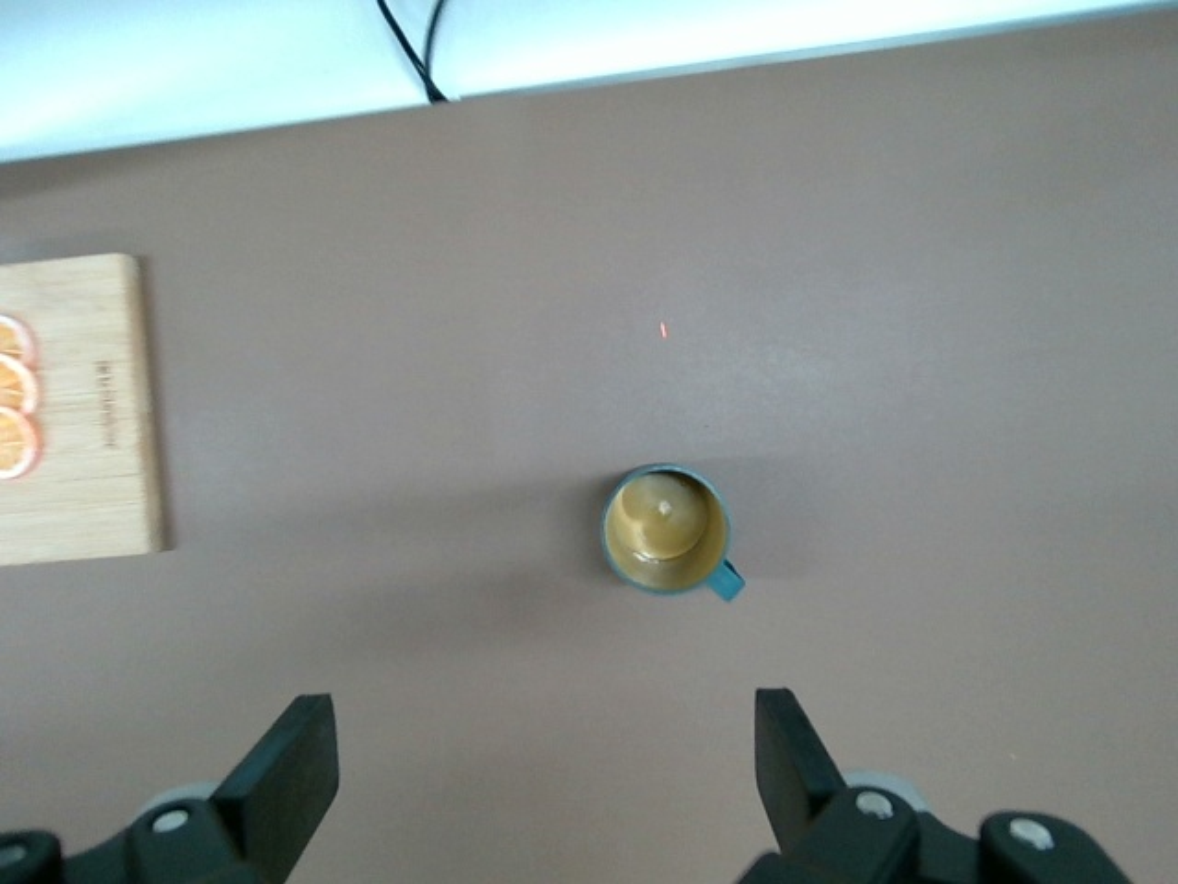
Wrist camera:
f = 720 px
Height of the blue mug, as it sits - 6 cm
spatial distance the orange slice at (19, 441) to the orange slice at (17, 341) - 8 cm
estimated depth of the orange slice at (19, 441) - 55 cm
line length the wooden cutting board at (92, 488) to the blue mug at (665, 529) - 45 cm
